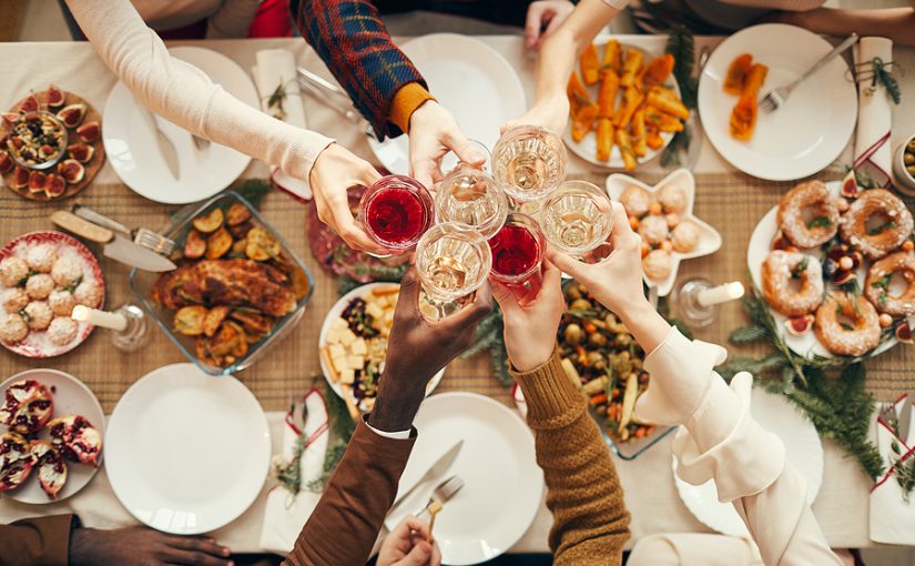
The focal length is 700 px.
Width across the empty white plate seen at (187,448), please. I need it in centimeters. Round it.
27

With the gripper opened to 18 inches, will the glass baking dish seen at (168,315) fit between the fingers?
yes

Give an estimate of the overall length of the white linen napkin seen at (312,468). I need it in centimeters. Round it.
26

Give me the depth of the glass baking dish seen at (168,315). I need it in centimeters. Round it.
113

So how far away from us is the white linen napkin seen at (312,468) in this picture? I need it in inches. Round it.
45

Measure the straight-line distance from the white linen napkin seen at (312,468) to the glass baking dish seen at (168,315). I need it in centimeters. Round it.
34

